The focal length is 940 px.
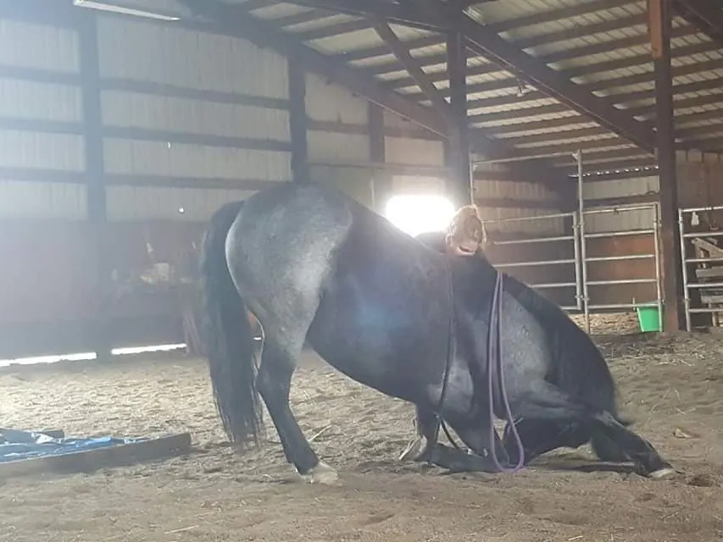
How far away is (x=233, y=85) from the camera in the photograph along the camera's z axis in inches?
506

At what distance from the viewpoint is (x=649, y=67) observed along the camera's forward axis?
12662 millimetres

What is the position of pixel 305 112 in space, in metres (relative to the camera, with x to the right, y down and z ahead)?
(-0.81, -2.30, 13.63)

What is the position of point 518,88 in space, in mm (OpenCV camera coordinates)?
(2260, -2632, 13531)

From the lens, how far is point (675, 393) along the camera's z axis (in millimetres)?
5753

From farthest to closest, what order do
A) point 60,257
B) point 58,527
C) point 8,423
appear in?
point 60,257 → point 8,423 → point 58,527

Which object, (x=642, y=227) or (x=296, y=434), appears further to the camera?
(x=642, y=227)

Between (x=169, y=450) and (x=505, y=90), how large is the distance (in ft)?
35.2

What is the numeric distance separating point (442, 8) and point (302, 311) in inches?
300

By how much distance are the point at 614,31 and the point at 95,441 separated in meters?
9.18

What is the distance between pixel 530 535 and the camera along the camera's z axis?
2.61 metres

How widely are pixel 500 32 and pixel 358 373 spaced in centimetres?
896

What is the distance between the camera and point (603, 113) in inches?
516

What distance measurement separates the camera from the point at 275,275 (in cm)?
359

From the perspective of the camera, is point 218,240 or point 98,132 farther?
point 98,132

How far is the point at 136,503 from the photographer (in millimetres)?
3255

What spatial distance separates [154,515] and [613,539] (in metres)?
1.44

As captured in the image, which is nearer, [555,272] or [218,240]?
[218,240]

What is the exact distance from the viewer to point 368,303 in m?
3.65

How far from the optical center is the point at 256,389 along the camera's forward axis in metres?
3.69

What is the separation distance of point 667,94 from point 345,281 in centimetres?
723

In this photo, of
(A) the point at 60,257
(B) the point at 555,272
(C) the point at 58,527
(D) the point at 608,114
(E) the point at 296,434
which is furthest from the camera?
(B) the point at 555,272

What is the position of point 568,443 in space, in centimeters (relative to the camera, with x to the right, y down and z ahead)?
(84, 70, 381)
